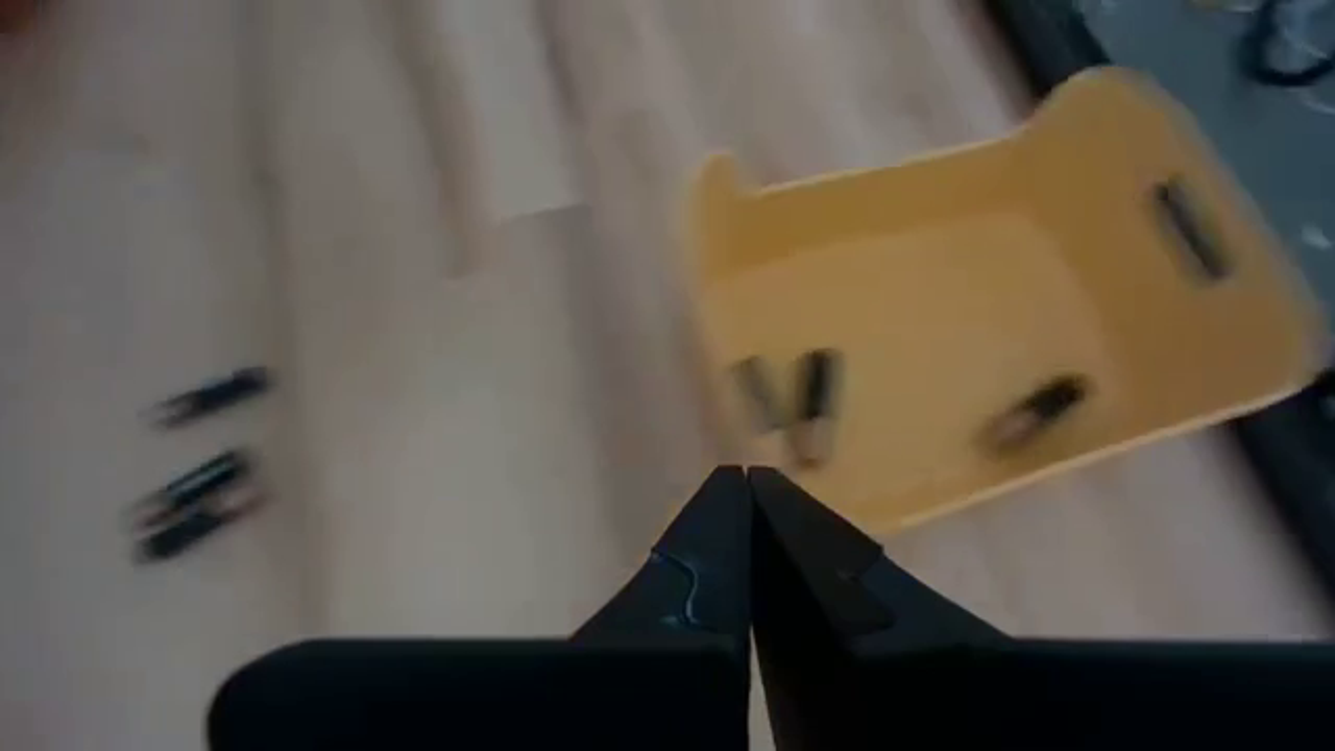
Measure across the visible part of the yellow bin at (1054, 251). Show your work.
Real span ≈ 13.9 cm
Edge pixels: (951, 153), (1056, 469)
Span in the image = √((1056 - 951)² + (469 - 153)²) = 333 px
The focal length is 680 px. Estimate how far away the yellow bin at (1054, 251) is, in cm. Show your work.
Distance = focal length × real span / span in the image = 680 × 13.9 / 333 = 28.4 cm
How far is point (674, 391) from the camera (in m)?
0.29
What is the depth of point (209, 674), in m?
0.24
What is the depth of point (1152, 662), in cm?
3.4
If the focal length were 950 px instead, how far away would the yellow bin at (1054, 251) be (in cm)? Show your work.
Distance = focal length × real span / span in the image = 950 × 13.9 / 333 = 39.7 cm
